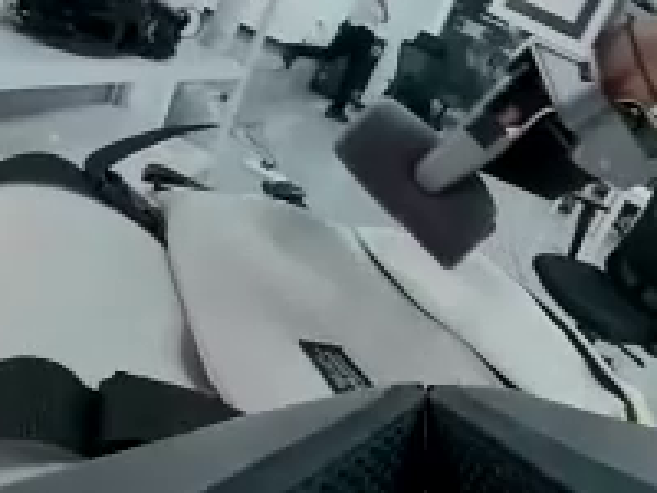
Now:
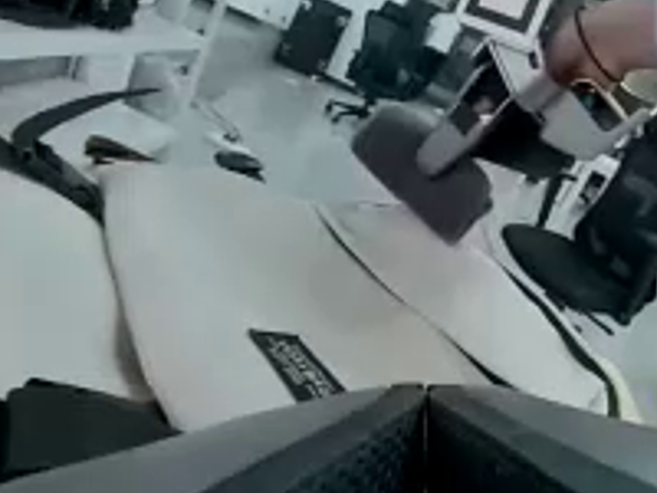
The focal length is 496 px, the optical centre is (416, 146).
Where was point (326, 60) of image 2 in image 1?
[361, 90]
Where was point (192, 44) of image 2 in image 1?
[232, 73]
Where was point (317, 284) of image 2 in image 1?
[357, 301]
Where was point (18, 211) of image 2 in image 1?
[92, 231]
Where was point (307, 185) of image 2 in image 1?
[344, 212]
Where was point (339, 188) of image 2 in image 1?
[373, 217]
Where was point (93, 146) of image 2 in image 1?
[151, 173]
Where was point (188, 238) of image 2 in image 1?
[243, 258]
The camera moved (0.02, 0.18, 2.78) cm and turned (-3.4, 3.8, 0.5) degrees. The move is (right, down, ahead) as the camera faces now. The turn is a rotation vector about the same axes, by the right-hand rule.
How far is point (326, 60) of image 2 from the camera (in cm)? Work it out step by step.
Match in image 1: (361, 90)
Lens distortion: small
With the camera's turn undone = (361, 90) rotated by (3.4, -3.8, -0.5) degrees = (326, 60)
Shift in x = 326 - 326 = 0 px, too small to triangulate
Estimated depth ≈ 497.6 cm
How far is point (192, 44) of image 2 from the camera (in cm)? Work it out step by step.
Match in image 1: (232, 73)
Lens distortion: too large to triangulate
Estimated depth ≈ 180.2 cm
